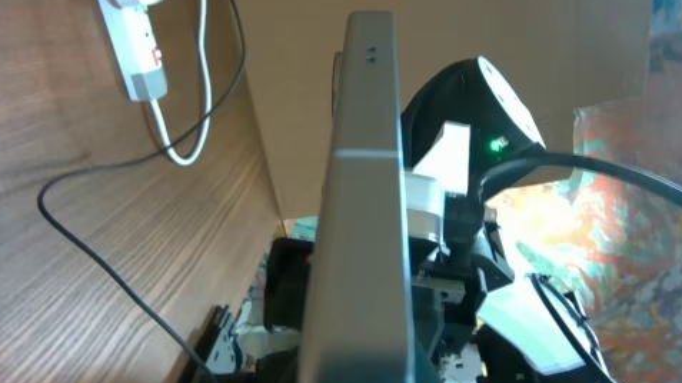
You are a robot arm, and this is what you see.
<question>Could you figure out which of pixel [606, 272] and pixel [283, 137] is farther away?</question>
<answer>pixel [606, 272]</answer>
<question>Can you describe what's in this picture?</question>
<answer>A tilted close-up shows a long grey metallic bar in front of black and white robotic parts and cables, with a wood-grain surface and a white power strip on the left and a colourful patterned fabric on the right.</answer>
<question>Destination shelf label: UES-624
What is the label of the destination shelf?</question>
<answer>The destination shelf label is UES-624.</answer>
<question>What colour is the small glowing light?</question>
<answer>Green</answer>
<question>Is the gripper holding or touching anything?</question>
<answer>It isn't clear from this view whether the gripper is holding or touching anything.</answer>
<question>Between the spot at [366, 209] and pixel [308, 153], what's closest to the camera?</question>
<answer>the spot at [366, 209]</answer>
